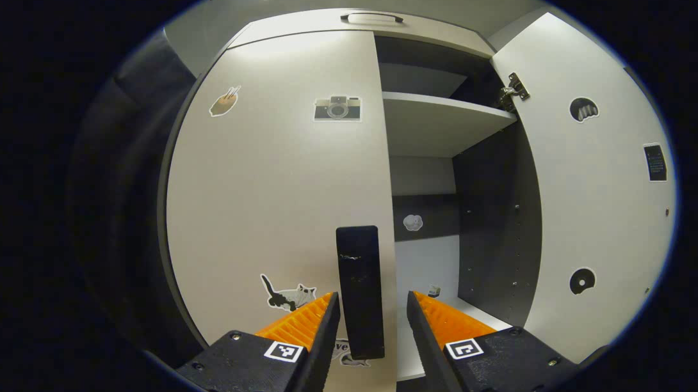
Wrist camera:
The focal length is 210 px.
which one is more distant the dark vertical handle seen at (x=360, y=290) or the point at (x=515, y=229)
The point at (x=515, y=229)
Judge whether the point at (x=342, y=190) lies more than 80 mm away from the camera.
Yep
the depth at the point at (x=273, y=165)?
179 mm
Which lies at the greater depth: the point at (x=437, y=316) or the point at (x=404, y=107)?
The point at (x=404, y=107)
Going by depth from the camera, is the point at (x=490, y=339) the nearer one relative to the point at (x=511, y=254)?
Yep
